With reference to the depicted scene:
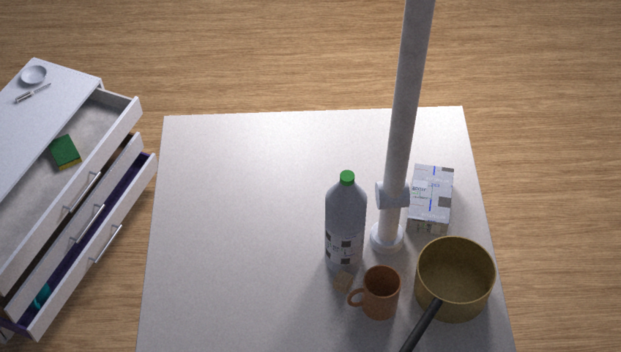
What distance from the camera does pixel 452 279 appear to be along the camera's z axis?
166.3cm

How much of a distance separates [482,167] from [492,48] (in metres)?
0.69

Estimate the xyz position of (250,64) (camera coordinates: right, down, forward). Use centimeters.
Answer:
(-25.9, -48.2, 317.4)

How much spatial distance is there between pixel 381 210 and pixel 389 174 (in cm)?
14.4

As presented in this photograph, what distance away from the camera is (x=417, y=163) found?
5.912 ft

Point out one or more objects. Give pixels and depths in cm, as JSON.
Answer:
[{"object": "bottle", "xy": [345, 224], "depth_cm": 152.0}, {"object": "mug", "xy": [379, 286], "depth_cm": 164.3}]

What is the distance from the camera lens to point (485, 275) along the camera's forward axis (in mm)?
1638

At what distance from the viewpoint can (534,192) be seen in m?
2.73

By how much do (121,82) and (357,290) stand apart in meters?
1.92

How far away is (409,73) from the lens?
125.2cm

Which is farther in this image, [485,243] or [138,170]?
[138,170]

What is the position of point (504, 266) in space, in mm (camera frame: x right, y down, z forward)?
(673, 314, 2540)

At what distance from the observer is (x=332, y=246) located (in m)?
1.61

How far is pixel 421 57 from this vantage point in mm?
1224

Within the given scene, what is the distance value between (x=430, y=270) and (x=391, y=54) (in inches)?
66.99

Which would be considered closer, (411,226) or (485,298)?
(485,298)

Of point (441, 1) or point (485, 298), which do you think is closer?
point (485, 298)

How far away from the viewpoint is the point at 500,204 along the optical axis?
270.1 cm
